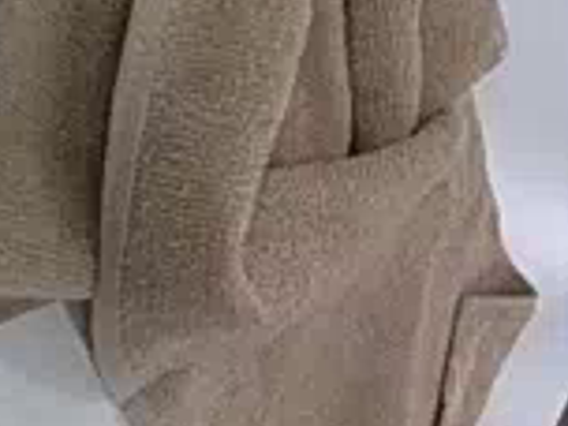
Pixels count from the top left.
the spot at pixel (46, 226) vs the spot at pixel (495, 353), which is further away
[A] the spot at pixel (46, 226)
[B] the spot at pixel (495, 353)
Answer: B
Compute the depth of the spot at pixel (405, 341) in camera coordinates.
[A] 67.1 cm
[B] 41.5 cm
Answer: B
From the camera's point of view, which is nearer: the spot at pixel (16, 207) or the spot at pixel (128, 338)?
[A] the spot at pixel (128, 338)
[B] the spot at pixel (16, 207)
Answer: B
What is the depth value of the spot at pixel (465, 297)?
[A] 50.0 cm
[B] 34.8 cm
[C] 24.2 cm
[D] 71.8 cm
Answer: A
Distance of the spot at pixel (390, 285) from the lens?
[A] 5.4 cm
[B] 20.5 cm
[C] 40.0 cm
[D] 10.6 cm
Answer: C
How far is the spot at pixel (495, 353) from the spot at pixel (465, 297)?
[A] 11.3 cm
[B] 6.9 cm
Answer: B
